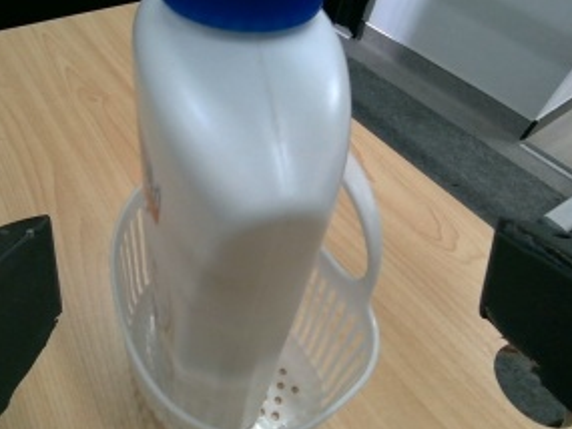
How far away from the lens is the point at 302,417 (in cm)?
23.8

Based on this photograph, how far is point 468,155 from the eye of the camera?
1.39m

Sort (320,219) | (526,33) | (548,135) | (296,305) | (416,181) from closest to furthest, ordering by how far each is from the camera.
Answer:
(320,219)
(296,305)
(416,181)
(526,33)
(548,135)

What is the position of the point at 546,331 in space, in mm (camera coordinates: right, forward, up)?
(43, 79, -20)

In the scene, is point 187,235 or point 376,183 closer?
point 187,235

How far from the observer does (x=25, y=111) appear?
14.19 inches

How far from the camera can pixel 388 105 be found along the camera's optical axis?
150.4 centimetres

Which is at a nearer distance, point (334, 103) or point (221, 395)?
point (334, 103)

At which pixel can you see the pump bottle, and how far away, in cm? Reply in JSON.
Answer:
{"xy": [247, 165], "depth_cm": 8.5}

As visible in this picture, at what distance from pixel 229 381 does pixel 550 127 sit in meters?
1.69

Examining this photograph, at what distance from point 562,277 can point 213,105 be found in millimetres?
67

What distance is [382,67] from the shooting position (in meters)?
1.66

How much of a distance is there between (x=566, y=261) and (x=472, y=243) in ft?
0.95

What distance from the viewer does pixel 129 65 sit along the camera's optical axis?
0.43m

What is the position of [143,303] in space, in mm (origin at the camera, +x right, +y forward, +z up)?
(-66, 197, -42)

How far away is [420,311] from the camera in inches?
11.87

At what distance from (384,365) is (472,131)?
1.36 metres

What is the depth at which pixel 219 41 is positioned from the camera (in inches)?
3.48
